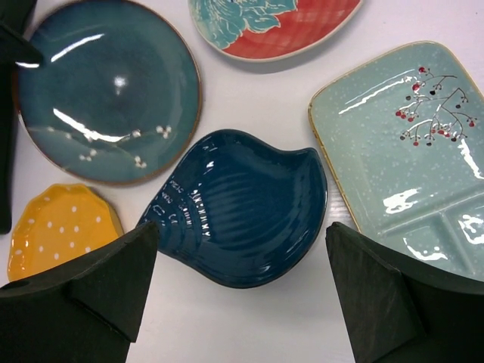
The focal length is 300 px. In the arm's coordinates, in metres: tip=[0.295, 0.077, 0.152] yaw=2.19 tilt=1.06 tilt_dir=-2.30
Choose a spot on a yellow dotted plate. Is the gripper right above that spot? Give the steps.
Yellow dotted plate: at (68, 222)
Going straight down, the gripper lands at: (296, 230)
Error right in the image ≈ -0.313 m
Error up in the image ≈ 0.013 m
Image right, in the arm's axes = (cos(yaw), sin(yaw)) = (cos(2.19), sin(2.19)) = (-0.580, 0.814)
Image up, in the arm's axes = (-sin(yaw), cos(yaw)) = (-0.814, -0.580)
Move = error right · image right + error up · image up = -0.313 · (-0.580, 0.814) + 0.013 · (-0.814, -0.580) = (0.171, -0.262) m
Goal = tip + move = (0.295, 0.077) + (0.171, -0.262) = (0.466, -0.185) m
Length of the move = √(0.171² + (-0.262)²) = 0.313 m
Lined up (within 0.02 m)? 0.313 ≥ 0.02, so no
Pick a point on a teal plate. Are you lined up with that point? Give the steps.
Teal plate: at (398, 130)
Going straight down, the gripper lands at: (296, 230)
Error right in the image ≈ 0.095 m
Error up in the image ≈ 0.092 m
Image right, in the arm's axes = (cos(yaw), sin(yaw)) = (cos(2.19), sin(2.19)) = (-0.580, 0.814)
Image up, in the arm's axes = (-sin(yaw), cos(yaw)) = (-0.814, -0.580)
Move = error right · image right + error up · image up = 0.095 · (-0.580, 0.814) + 0.092 · (-0.814, -0.580) = (-0.130, 0.024) m
Goal = tip + move = (0.295, 0.077) + (-0.130, 0.024) = (0.165, 0.101) m
Length of the move = √((-0.130)² + 0.024²) = 0.132 m
Lined up (within 0.02 m)? 0.132 ≥ 0.02, so no
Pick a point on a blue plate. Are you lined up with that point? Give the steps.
Blue plate: at (110, 105)
Going straight down, the gripper lands at: (296, 230)
Error right in the image ≈ -0.237 m
Error up in the image ≈ 0.162 m
Image right, in the arm's axes = (cos(yaw), sin(yaw)) = (cos(2.19), sin(2.19)) = (-0.580, 0.814)
Image up, in the arm's axes = (-sin(yaw), cos(yaw)) = (-0.814, -0.580)
Move = error right · image right + error up · image up = -0.237 · (-0.580, 0.814) + 0.162 · (-0.814, -0.580) = (0.006, -0.287) m
Goal = tip + move = (0.295, 0.077) + (0.006, -0.287) = (0.301, -0.210) m
Length of the move = √(0.006² + (-0.287)²) = 0.287 m
Lined up (within 0.02 m)? 0.287 ≥ 0.02, so no
